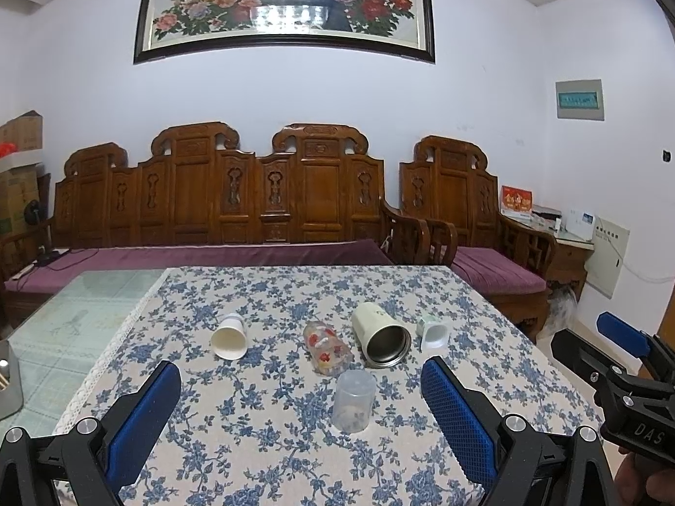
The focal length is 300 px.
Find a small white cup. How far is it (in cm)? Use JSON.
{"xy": [230, 338], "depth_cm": 54.1}
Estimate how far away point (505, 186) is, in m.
1.60
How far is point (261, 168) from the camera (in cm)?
154.4
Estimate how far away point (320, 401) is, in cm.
46.0
